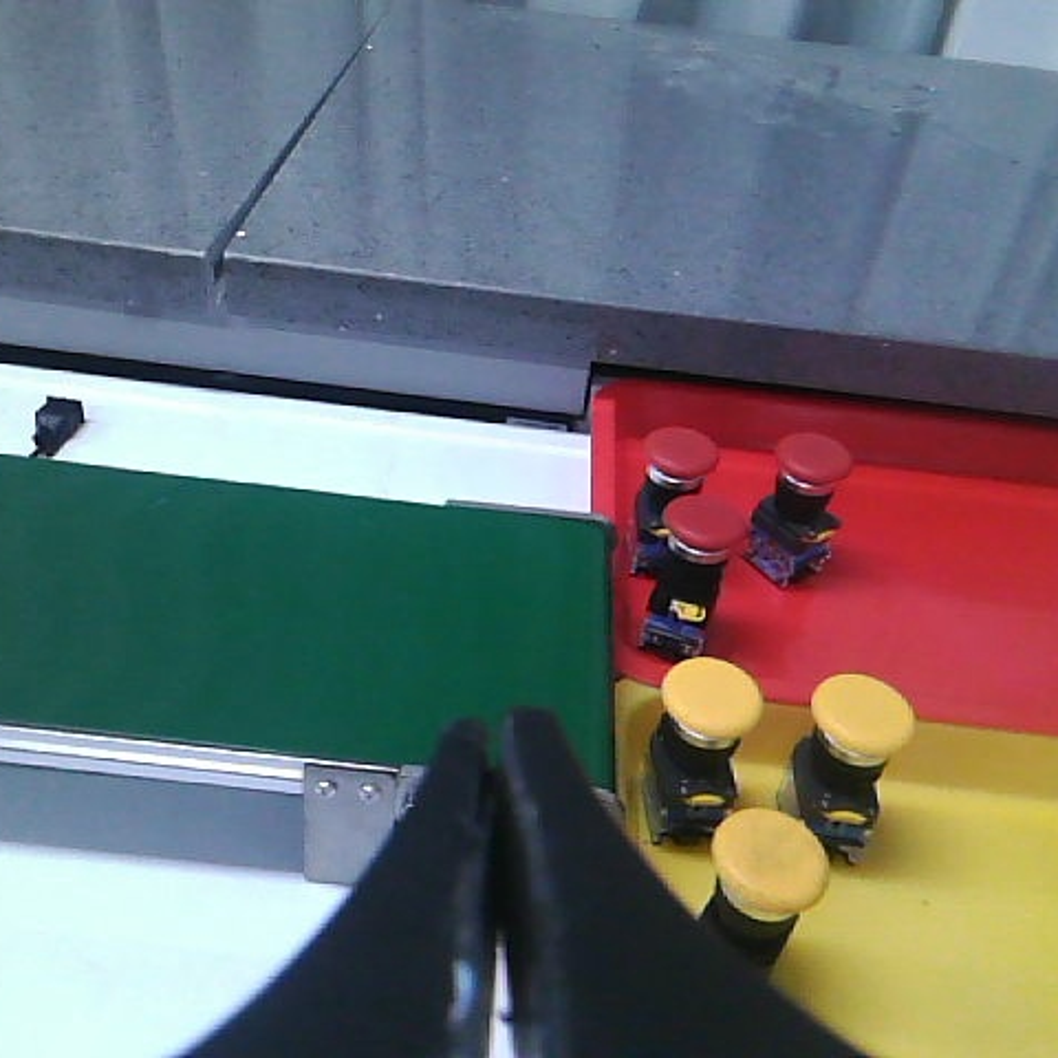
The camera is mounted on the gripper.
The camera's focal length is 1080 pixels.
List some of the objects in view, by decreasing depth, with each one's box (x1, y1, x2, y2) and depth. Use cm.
1. small black object: [31, 397, 84, 458]; 62.5 cm
2. small black object: [780, 732, 886, 862]; 42.1 cm
3. small black object: [644, 714, 738, 844]; 42.0 cm

